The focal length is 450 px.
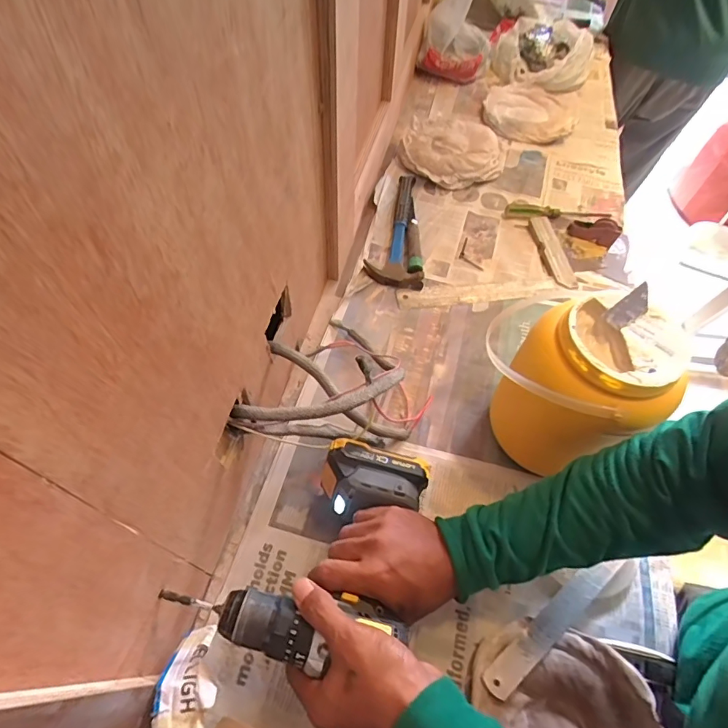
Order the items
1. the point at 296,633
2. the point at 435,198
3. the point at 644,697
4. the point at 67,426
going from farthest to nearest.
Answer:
1. the point at 435,198
2. the point at 644,697
3. the point at 296,633
4. the point at 67,426

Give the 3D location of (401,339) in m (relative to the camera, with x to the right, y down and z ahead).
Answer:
(0.057, -0.038, 0.687)

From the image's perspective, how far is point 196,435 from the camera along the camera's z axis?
0.384m

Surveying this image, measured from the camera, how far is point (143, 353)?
28.4 centimetres

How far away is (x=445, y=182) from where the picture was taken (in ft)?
2.804

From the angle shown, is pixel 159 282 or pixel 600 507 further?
pixel 600 507

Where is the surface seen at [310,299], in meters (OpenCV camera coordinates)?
(-0.080, -0.096, 0.668)

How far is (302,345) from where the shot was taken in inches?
26.26

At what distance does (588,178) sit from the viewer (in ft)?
2.859

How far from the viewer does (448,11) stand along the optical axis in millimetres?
972

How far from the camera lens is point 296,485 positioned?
55.9 centimetres

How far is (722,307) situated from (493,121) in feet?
2.615

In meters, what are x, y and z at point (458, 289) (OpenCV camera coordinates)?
(0.155, -0.122, 0.737)

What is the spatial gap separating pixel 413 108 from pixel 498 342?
63.5cm

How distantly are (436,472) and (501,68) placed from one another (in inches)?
37.13

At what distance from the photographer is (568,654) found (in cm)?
44.8

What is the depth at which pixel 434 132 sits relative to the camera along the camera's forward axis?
88.0 cm

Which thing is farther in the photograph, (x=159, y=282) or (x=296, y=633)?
(x=296, y=633)

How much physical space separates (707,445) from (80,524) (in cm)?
42.3

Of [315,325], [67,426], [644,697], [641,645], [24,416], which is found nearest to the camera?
[24,416]

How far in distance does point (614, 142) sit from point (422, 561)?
92.2 cm

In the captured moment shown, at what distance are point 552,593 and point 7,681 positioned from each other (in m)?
0.480

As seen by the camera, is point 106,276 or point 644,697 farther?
point 644,697
